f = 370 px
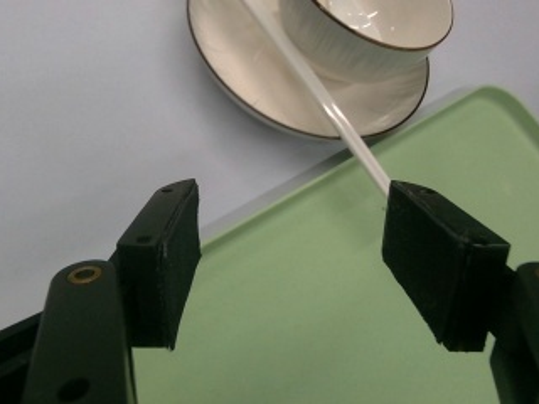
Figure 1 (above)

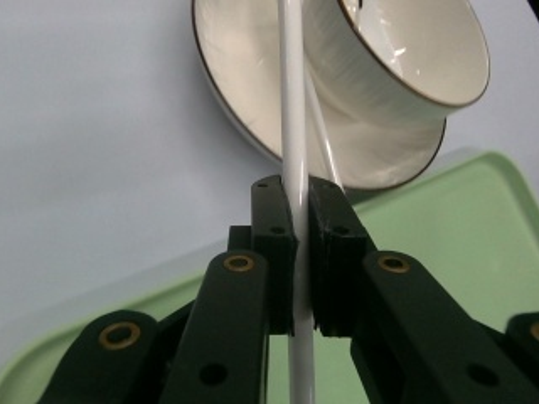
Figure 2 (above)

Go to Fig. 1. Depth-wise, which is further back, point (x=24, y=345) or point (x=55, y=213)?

Point (x=55, y=213) is further.

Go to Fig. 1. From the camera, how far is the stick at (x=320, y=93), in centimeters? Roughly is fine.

Maybe 24 cm.

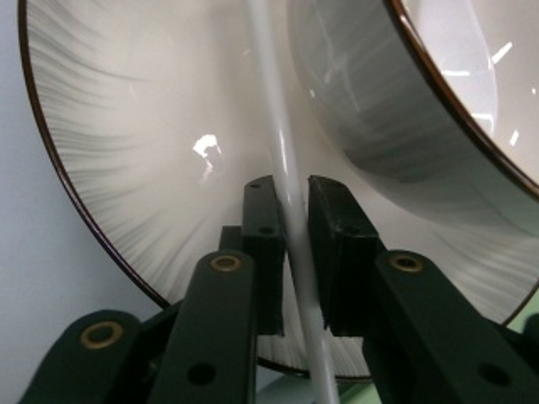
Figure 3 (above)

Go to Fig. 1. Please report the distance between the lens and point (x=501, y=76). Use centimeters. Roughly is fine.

The camera is 35 cm from point (x=501, y=76).

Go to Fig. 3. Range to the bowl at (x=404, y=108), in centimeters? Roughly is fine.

The bowl at (x=404, y=108) sits about 6 cm away.

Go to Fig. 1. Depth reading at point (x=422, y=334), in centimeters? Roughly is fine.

Around 23 cm.

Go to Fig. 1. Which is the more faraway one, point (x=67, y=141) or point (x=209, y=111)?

That's point (x=209, y=111).

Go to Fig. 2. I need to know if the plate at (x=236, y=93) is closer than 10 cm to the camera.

No.

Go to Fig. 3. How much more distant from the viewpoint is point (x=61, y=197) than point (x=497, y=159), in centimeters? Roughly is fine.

The gap is 5 cm.

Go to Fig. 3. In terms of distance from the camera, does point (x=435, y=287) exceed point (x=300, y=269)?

No.

